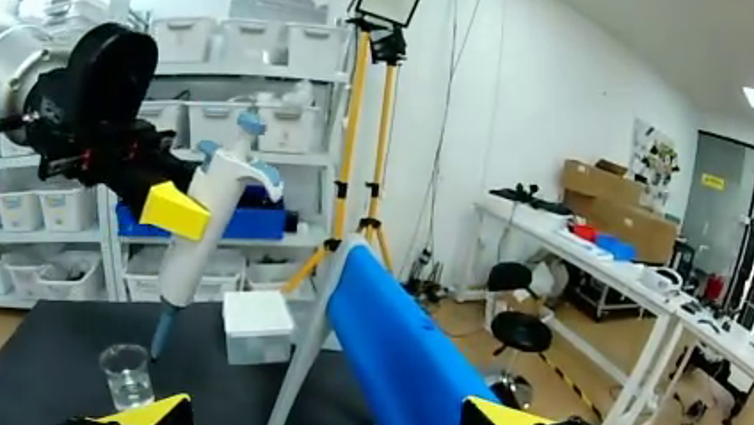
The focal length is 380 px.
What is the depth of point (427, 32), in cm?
210.3
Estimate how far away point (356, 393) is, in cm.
53.4
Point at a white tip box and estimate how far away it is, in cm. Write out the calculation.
Pixel: (256, 329)
Edges: (225, 329), (294, 325)
Apparent size = √((294 - 225)² + (329 - 325)²) = 69 px
True size ≈ 10.6 cm
Depth = focal length · true size / apparent size = 380 · 10.6 / 69 = 58.4 cm
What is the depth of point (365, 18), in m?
1.369
